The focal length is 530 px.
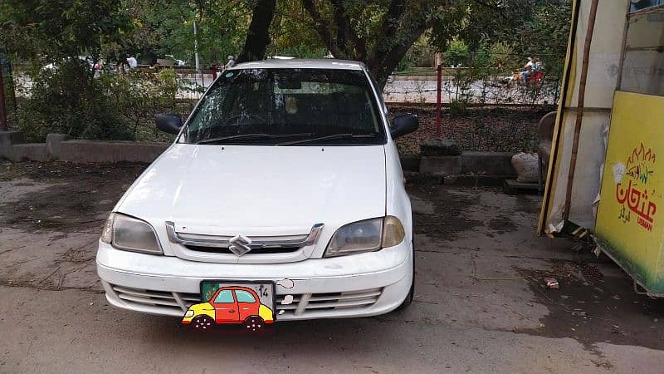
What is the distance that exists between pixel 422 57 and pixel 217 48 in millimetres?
4115

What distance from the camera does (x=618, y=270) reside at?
4.31 m

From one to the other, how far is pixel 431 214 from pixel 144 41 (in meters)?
6.65

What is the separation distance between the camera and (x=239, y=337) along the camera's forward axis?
326 cm

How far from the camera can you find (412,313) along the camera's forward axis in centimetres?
362

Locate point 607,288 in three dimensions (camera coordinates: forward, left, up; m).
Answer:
(4.00, -2.07, -0.76)

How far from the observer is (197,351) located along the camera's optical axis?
3.14 meters

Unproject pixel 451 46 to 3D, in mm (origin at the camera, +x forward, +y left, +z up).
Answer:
(9273, -2070, 2445)

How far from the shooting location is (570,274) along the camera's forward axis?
423cm

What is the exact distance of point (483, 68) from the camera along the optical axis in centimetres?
796

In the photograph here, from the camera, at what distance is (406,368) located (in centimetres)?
300

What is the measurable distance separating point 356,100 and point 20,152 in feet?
20.0

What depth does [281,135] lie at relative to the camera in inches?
155

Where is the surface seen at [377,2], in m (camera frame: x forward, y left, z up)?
(6.50, -0.55, 2.24)

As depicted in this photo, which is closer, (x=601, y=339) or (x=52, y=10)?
(x=601, y=339)

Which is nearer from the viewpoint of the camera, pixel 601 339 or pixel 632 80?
pixel 601 339

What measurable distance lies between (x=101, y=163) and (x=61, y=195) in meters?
1.42

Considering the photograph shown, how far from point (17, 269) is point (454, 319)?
347 cm

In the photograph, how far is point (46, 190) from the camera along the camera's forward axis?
659 cm

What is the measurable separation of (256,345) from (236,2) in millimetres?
5765

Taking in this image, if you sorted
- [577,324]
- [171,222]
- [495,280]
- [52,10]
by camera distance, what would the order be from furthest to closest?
[52,10] > [495,280] > [577,324] > [171,222]

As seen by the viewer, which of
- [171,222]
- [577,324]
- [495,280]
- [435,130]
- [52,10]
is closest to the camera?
[171,222]

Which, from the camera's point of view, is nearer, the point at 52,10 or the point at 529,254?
the point at 529,254
